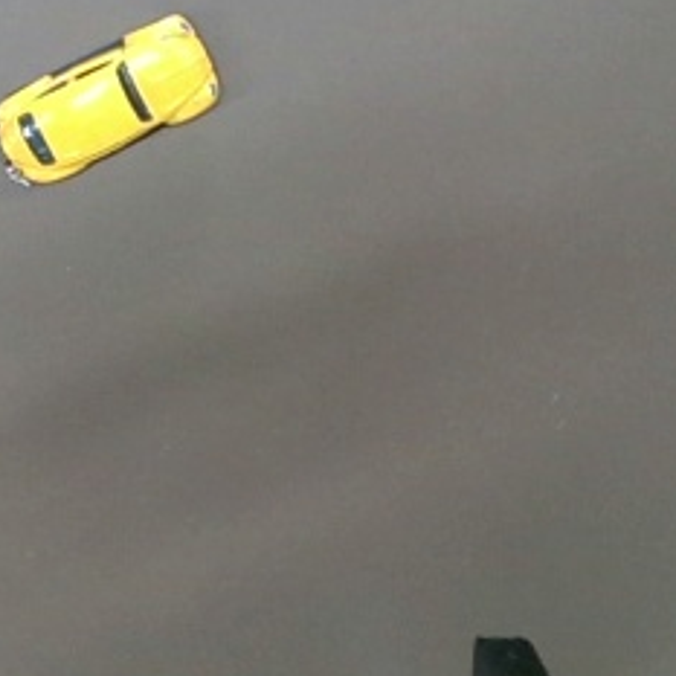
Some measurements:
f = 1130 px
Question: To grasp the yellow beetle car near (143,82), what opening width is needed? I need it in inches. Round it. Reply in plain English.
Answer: The yellow beetle car near (143,82) is roughly 2 in across.

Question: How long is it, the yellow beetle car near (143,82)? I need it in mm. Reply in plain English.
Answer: Judging from the image, the yellow beetle car near (143,82) is about 105 mm long.

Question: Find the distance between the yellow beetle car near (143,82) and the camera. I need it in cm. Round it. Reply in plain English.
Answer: From the lens, the yellow beetle car near (143,82) is about 52 cm away.

